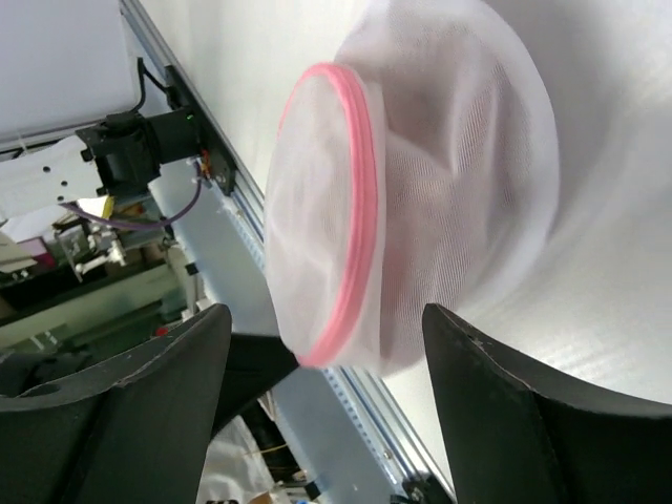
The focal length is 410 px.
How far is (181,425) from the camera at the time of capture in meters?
0.100

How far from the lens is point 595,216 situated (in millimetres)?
176

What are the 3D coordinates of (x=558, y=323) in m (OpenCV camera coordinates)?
(0.116, 0.036, 0.213)

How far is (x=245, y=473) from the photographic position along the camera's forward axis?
40.05 inches

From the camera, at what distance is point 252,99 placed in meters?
0.406

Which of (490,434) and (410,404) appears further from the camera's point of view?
(410,404)

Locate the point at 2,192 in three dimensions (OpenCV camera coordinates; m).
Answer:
(-0.348, -0.066, 0.424)

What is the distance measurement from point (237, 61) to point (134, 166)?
19.1 cm

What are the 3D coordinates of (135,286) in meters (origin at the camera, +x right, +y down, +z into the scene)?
(-2.531, 0.387, 5.179)

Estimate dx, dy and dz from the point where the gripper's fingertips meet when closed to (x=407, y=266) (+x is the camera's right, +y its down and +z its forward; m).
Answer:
(0.032, -0.016, 0.013)

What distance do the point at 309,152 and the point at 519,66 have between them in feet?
0.290

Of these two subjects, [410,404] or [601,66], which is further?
[410,404]

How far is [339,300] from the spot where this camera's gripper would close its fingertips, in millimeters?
12

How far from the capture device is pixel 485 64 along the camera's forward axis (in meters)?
0.158

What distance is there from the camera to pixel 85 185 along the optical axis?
46.9cm

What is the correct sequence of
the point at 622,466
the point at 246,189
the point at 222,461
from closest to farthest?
the point at 622,466, the point at 246,189, the point at 222,461

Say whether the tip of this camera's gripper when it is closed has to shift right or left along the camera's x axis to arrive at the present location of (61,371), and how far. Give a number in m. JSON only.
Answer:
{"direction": "left", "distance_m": 0.152}

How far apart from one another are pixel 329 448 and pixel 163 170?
65.0cm

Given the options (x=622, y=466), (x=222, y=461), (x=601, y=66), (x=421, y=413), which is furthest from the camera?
(x=222, y=461)

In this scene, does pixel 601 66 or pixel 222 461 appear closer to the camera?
pixel 601 66

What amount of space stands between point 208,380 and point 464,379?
2.85 inches

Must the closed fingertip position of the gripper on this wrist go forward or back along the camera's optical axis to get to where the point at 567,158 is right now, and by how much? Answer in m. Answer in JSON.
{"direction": "forward", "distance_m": 0.027}

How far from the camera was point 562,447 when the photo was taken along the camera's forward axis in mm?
61

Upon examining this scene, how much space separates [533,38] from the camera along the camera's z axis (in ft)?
0.551

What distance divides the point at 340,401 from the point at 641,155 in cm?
44.2

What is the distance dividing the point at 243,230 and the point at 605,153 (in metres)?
0.480

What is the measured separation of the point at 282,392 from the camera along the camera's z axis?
2.473 feet
